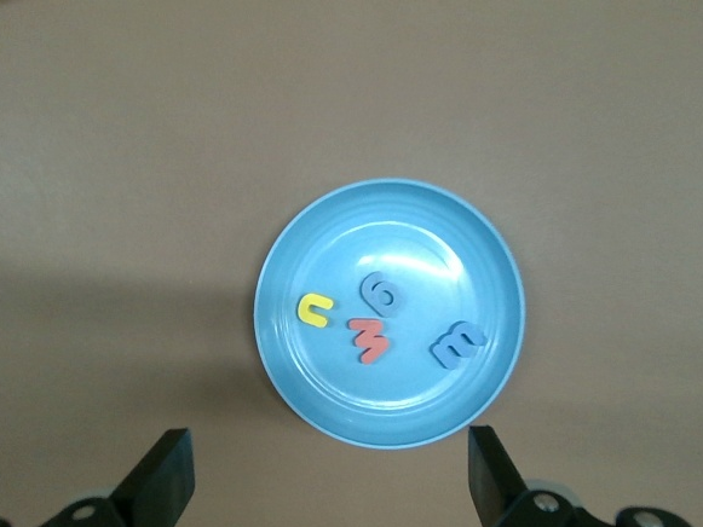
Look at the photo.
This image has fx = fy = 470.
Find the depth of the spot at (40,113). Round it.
35 cm
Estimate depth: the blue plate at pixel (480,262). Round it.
36 cm
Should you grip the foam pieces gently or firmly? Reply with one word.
Gently
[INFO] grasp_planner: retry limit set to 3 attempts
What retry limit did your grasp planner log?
3 attempts
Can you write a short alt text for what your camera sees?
Colourful foam characters lie on a round blue plate on a plain tan surface.
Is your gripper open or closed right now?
Wide open
